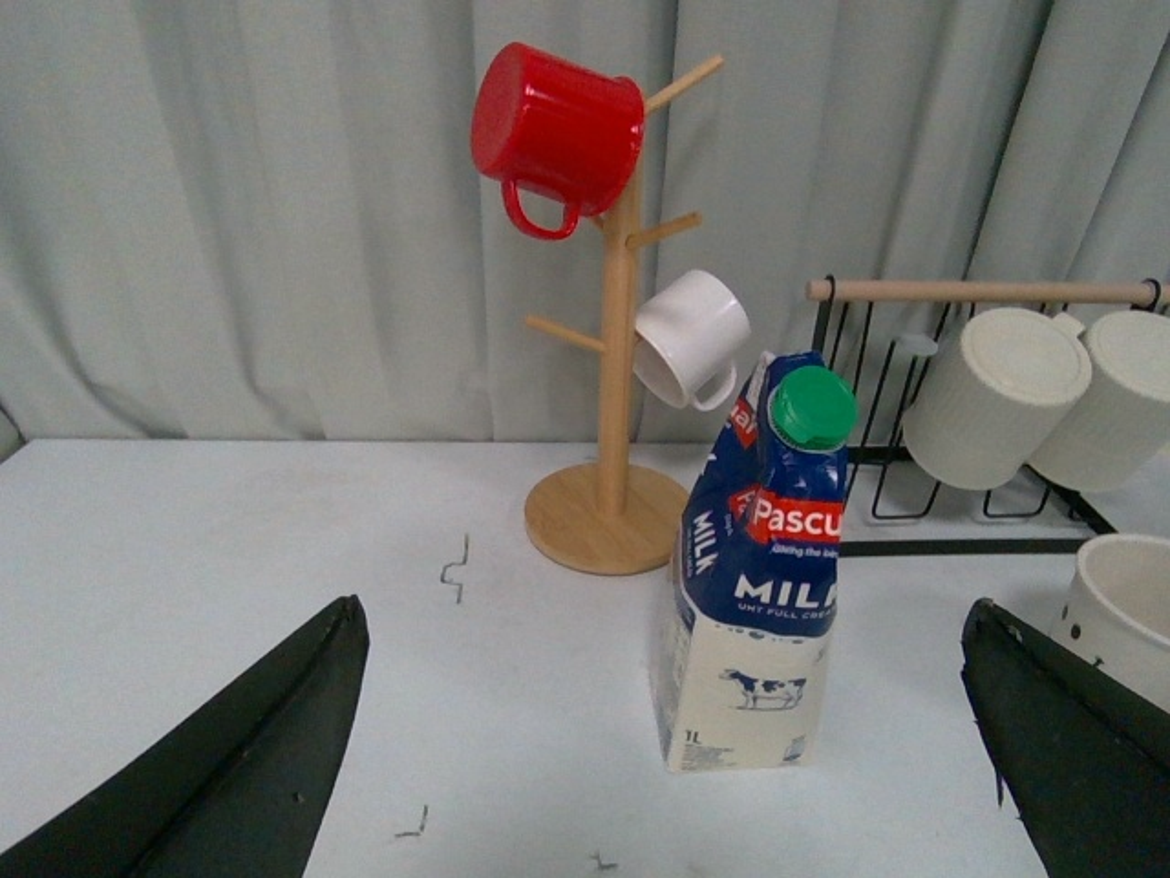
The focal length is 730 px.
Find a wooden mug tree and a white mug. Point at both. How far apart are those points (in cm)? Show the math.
Wooden mug tree: at (620, 421), depth ≈ 48.5 cm
White mug: at (693, 333), depth ≈ 46.4 cm
Difference in the image plane ≈ 7.1 cm
Depth difference = 48.5 - 46.4 = 2.1 cm
Total distance = sqrt(difference in the image plane^2 + depth difference^2) = sqrt(7.1^2 + 2.1^2) = 7.4 cm
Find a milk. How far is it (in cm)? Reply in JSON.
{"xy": [759, 569], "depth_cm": 27.9}
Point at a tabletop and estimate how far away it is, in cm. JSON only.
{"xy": [222, 606], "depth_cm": 46.0}
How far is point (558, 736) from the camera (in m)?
0.383
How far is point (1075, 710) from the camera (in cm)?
7.9
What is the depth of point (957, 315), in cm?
52.6
